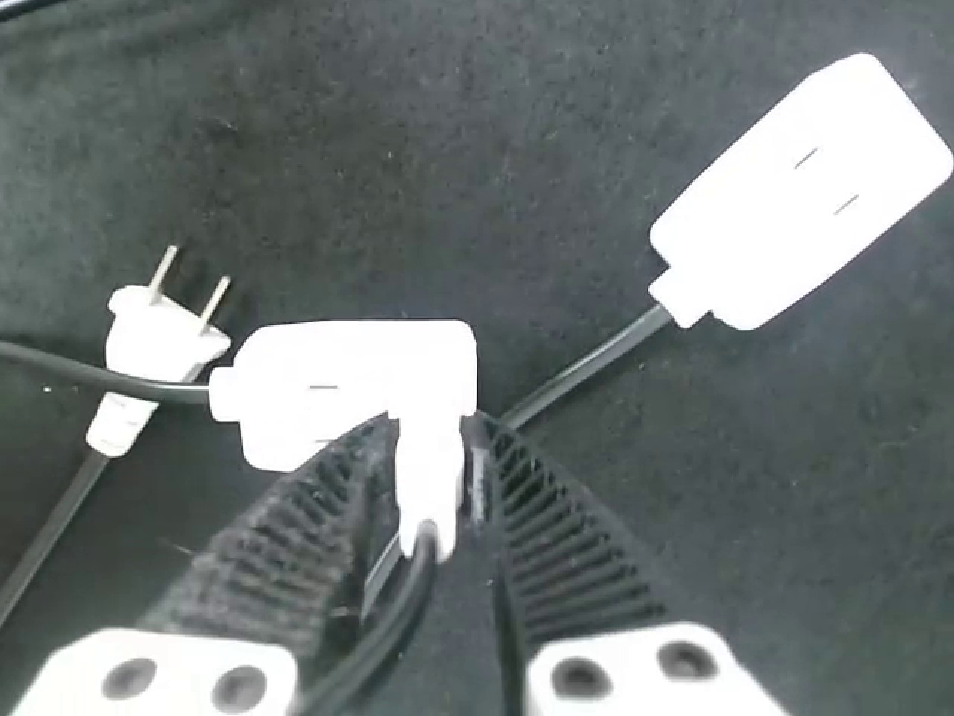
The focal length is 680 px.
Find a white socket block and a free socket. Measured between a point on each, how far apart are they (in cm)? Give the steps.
White socket block: at (345, 384), depth ≈ 13.3 cm
Free socket: at (805, 188), depth ≈ 12.6 cm
Difference across the image ≈ 9.4 cm
Depth difference = 13.3 − 12.6 = 0.7 cm
Total distance = √(difference across the image² + depth difference²) = √(9.4² + 0.7²) = 9.4 cm
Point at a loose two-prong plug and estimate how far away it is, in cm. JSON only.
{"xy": [157, 327], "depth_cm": 14.7}
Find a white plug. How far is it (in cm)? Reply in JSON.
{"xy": [433, 467], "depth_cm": 11.2}
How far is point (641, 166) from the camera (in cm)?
14.6
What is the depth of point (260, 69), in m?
0.14
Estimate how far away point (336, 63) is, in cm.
14.3
